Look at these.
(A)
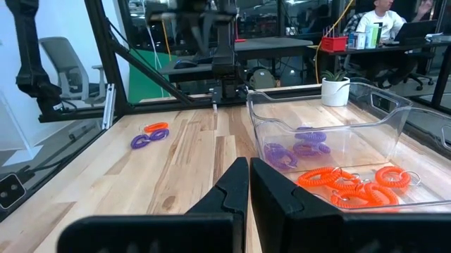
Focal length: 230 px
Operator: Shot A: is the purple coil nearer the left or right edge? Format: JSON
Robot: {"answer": "right"}
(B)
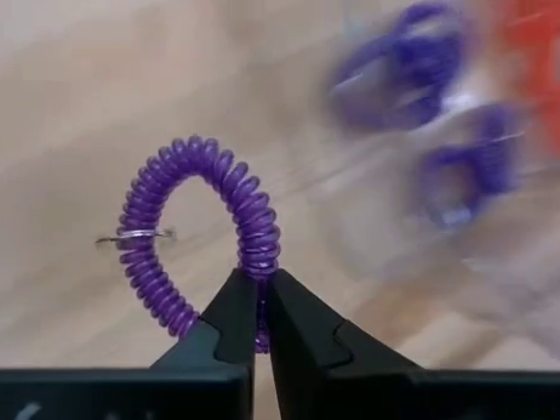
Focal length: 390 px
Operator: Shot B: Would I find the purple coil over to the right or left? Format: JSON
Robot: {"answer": "left"}
